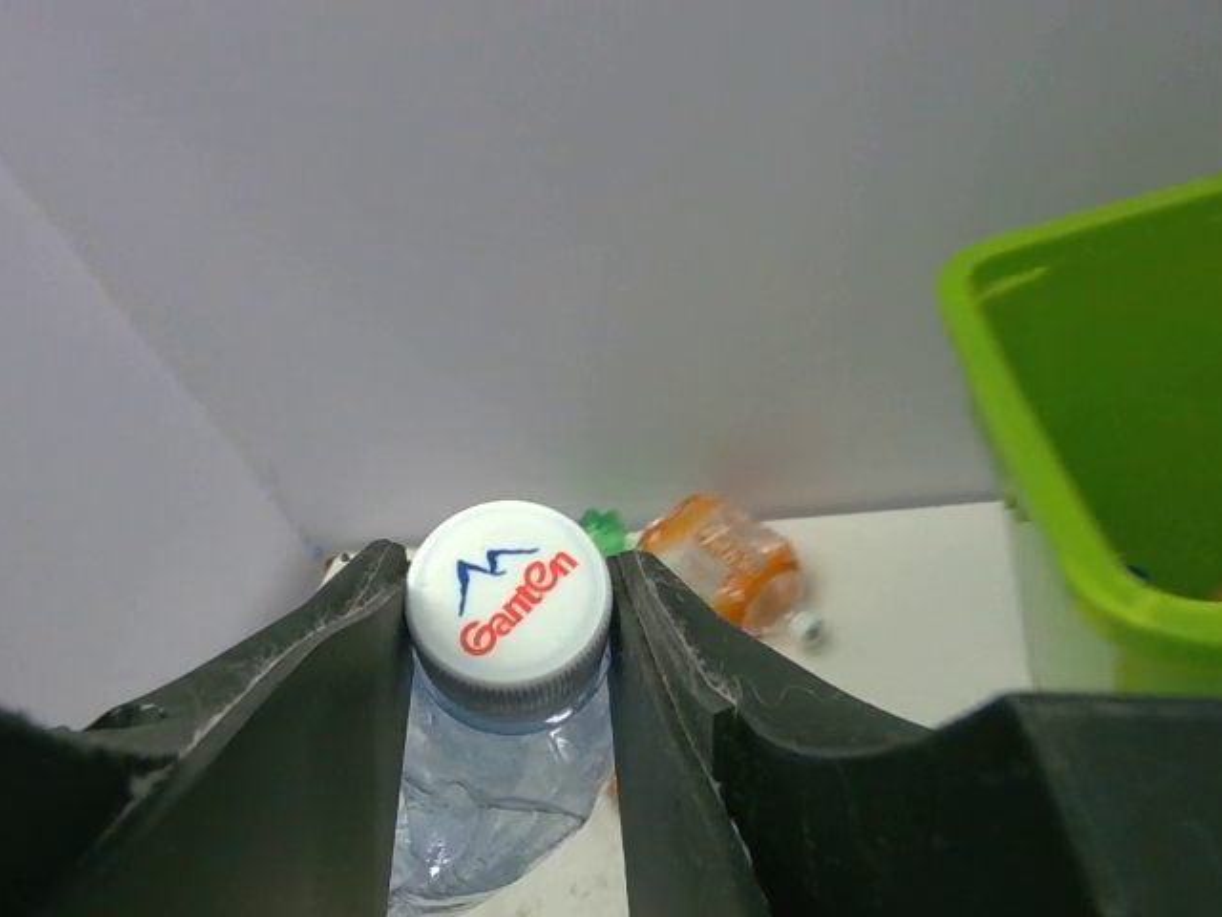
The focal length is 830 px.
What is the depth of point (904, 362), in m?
0.744
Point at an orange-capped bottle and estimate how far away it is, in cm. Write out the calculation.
Position in the image: (736, 562)
Endpoints: (675, 510), (794, 612)
Size in pixels = sqrt((794 - 675)**2 + (612 - 510)**2) = 157 px
True size ~ 15.4 cm
Distance from the camera = focal length * true size / size in pixels = 830 * 15.4 / 157 = 81.4 cm
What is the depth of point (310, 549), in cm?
118.6
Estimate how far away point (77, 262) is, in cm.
89.8
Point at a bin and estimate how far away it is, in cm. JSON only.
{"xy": [1146, 314], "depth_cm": 48.8}
